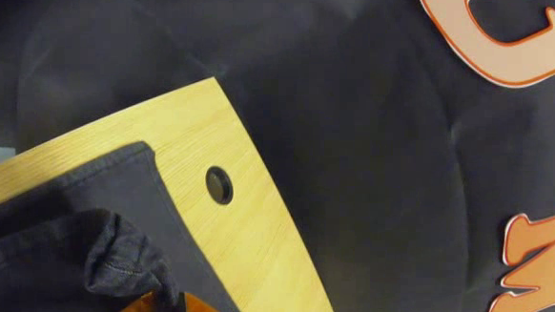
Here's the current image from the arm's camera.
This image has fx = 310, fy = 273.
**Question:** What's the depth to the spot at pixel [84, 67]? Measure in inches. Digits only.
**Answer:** 21.4

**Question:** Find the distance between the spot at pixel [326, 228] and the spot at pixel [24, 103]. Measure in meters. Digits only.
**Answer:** 0.817

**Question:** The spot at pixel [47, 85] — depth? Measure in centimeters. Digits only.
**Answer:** 55.6

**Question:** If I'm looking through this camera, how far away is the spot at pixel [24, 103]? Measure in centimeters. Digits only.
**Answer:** 58.8

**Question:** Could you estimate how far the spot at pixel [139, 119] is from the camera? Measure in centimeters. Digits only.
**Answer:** 32.3

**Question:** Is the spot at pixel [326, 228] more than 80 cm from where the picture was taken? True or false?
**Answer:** false

